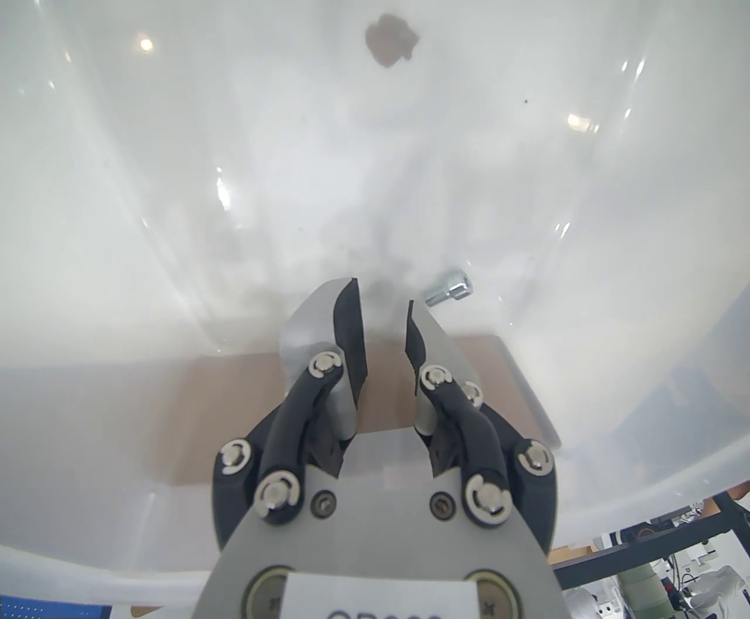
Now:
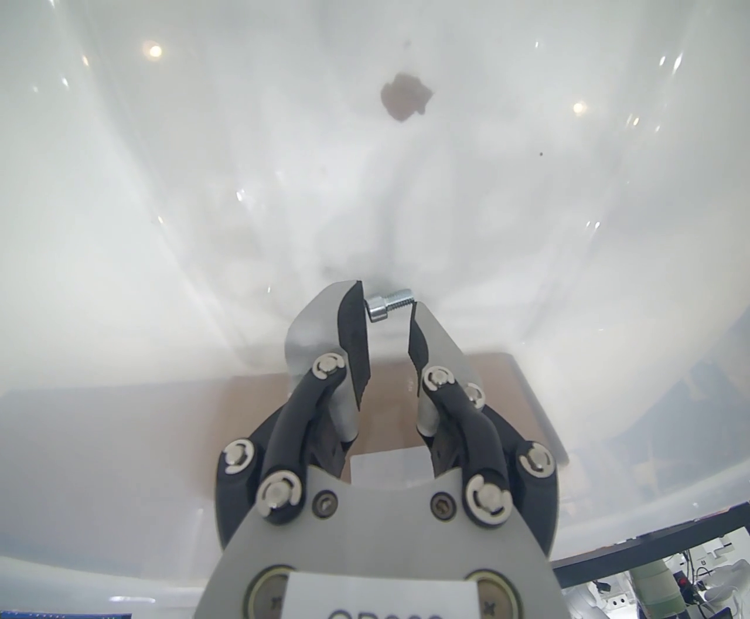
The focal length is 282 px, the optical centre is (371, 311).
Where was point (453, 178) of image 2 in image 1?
[441, 136]
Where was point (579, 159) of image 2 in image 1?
[570, 125]
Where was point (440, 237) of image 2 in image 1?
[428, 204]
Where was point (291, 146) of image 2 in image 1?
[268, 89]
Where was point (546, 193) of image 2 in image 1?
[537, 160]
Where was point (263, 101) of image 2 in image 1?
[238, 36]
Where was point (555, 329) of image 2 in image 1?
[544, 316]
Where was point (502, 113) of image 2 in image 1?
[492, 66]
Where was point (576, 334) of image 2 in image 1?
[565, 323]
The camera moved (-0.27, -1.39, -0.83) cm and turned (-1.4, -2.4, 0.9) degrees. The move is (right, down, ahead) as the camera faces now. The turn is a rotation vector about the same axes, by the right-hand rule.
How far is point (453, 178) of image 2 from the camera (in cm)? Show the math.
Match in image 1: (441, 136)
Lens distortion: small
With the camera's turn undone = (441, 136) rotated by (1.4, 2.4, -0.9) degrees = (452, 123)
Parallax in y = 123 - 178 = -55 px
Pixels from centre = 123 - 311 = -188 px
Depth = (focal length · move down - pixels from centre · move ahead) / parallax = (282 · (-1.39) - (-188) · (-0.83)) / (-55) = (-391.98 - 156.04) / (-55) = -548.02 / (-55) = 10.0 cm
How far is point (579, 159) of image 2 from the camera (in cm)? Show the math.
Match in image 1: (570, 125)
Lens distortion: too large to triangulate
Depth by eye ≈ 9.8 cm
